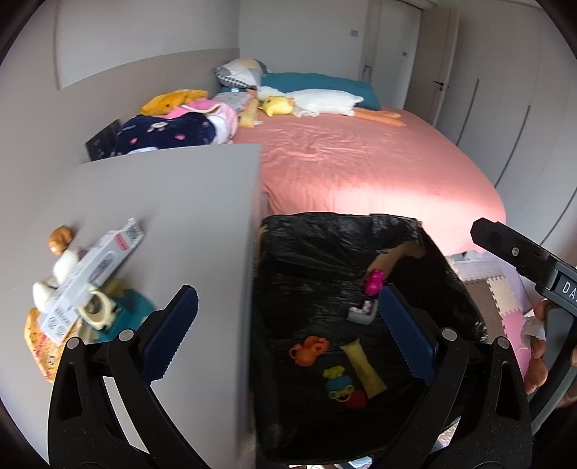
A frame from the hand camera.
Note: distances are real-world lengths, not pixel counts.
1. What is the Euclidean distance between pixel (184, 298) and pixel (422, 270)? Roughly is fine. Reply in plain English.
42 cm or so.
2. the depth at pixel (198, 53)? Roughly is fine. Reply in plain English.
It's 98 cm away.
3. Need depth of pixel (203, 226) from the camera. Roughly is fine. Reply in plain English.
24 cm or so.
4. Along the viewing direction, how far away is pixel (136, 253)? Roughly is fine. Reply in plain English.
21 cm.
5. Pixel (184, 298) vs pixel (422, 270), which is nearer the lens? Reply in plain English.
Pixel (184, 298), by the look of it.
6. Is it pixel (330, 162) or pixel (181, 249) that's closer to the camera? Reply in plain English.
Pixel (181, 249) is nearer the lens.
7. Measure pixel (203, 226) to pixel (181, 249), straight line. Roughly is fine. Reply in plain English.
It comes to 4 cm.
